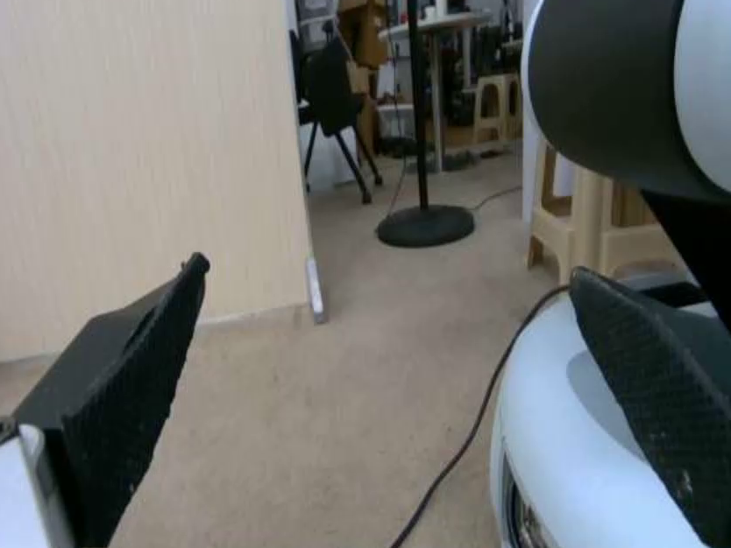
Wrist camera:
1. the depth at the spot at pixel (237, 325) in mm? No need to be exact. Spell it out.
One thousand two hundred sixteen millimetres
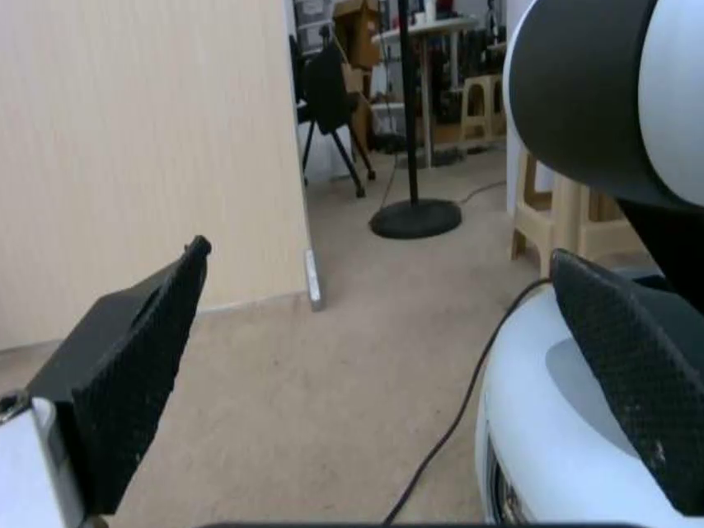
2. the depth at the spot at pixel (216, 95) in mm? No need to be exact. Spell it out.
One thousand one hundred forty-two millimetres
